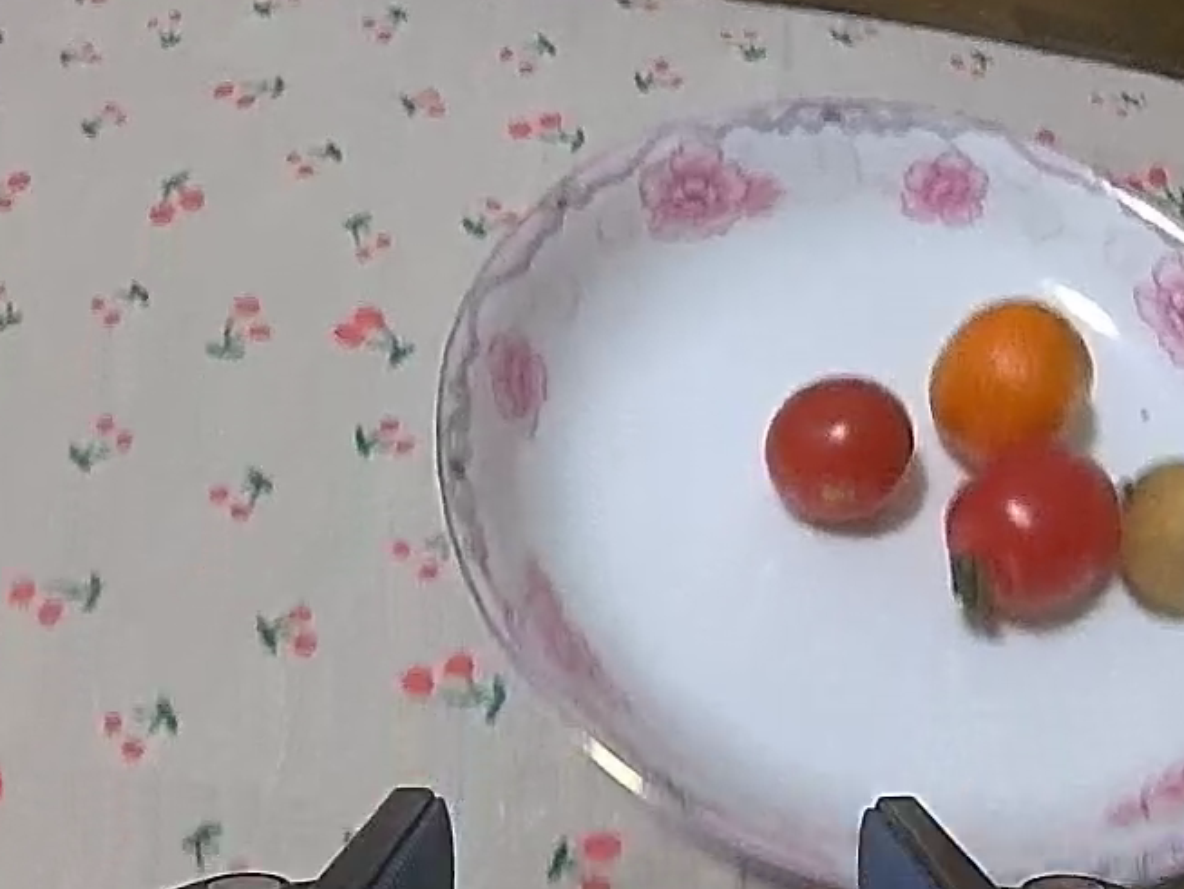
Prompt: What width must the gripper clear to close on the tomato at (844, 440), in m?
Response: It measures about 0.028 m.

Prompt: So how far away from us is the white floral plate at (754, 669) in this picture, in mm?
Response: It's 249 mm away.

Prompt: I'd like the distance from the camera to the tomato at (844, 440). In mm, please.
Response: Around 253 mm.

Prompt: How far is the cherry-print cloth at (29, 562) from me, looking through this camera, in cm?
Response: Around 25.0 cm.

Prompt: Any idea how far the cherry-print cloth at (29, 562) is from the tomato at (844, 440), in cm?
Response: Roughly 16.2 cm in a straight line.

